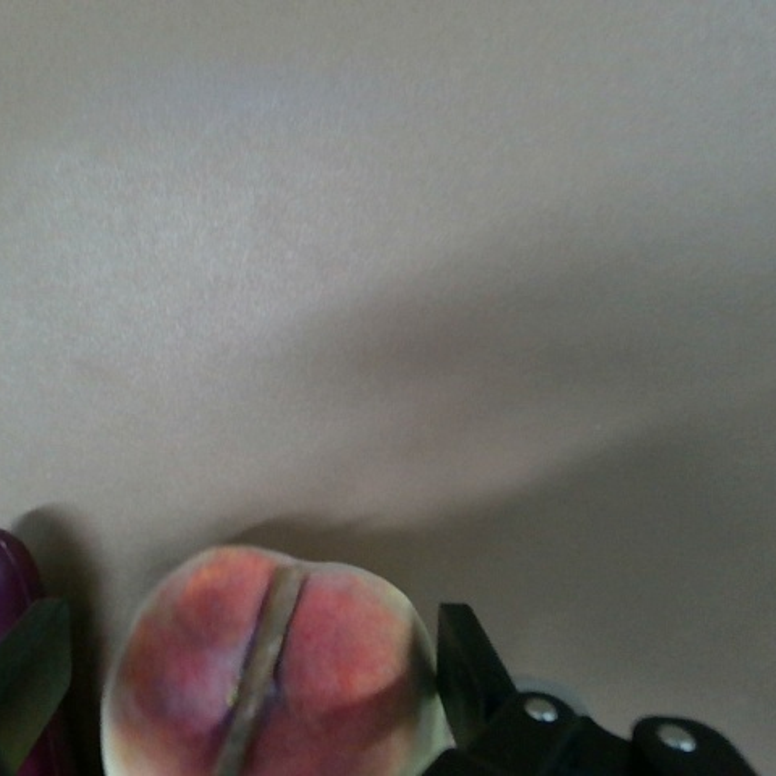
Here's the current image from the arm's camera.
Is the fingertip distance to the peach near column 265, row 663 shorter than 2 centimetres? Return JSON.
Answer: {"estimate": false}
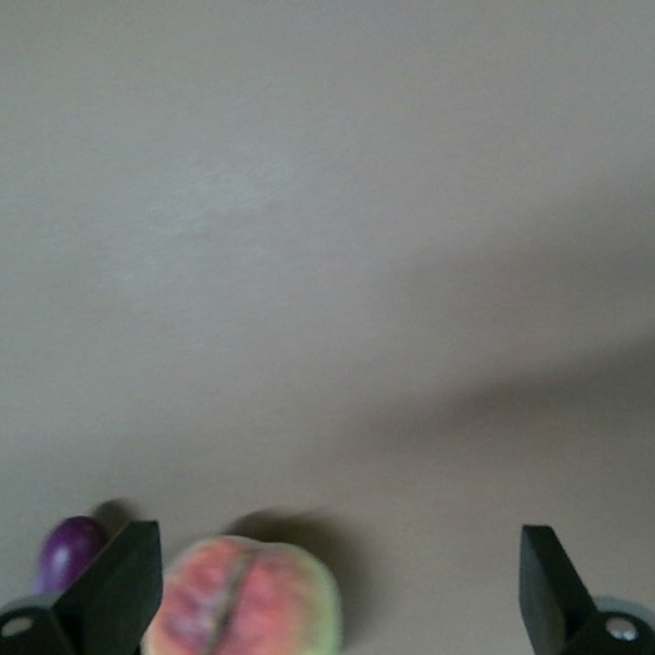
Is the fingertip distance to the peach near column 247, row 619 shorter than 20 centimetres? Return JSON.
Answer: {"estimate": true}
